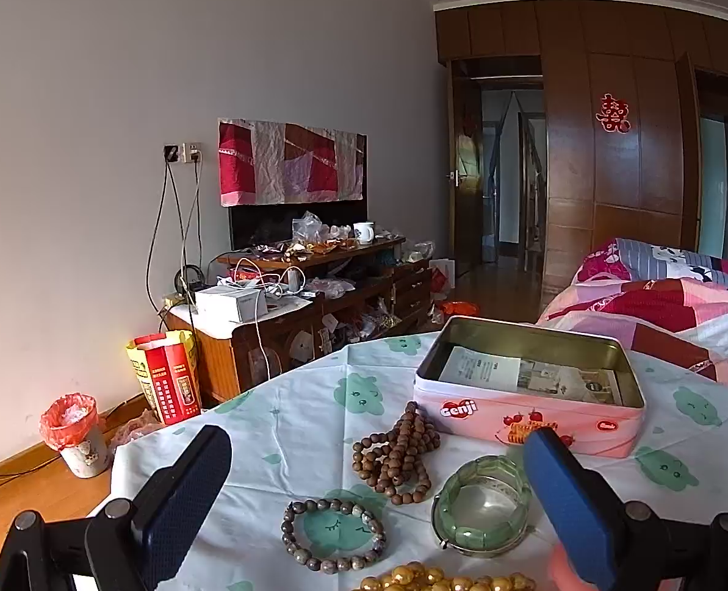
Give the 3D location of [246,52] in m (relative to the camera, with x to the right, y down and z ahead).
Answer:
(-0.549, -1.147, 1.424)

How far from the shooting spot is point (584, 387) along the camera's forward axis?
1.096 feet

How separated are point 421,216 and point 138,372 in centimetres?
225.0

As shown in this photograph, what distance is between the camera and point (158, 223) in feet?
4.183

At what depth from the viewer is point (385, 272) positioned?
1.864 metres

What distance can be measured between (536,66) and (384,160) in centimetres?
181.7

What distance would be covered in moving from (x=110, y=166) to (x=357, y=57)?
5.406 feet

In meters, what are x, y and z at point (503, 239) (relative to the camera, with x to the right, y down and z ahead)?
(1.585, -0.654, 4.067)

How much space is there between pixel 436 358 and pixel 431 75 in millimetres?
3142

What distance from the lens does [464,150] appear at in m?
3.200

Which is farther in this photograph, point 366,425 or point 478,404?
point 366,425

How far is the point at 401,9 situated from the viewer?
231.6cm

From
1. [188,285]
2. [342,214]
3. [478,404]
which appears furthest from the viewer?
[342,214]

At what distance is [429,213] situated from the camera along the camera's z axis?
2.903m

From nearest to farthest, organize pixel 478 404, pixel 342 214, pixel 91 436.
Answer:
pixel 478 404 < pixel 91 436 < pixel 342 214

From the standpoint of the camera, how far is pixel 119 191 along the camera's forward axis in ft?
3.706

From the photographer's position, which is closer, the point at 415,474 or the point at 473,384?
the point at 415,474

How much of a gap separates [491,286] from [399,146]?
1.442m

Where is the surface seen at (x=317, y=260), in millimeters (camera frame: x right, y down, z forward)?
(-179, -136, 1422)

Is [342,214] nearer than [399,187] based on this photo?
Yes

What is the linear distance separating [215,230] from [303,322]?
0.566 m

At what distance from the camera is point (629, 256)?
111.2 cm

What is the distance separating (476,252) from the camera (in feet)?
12.069
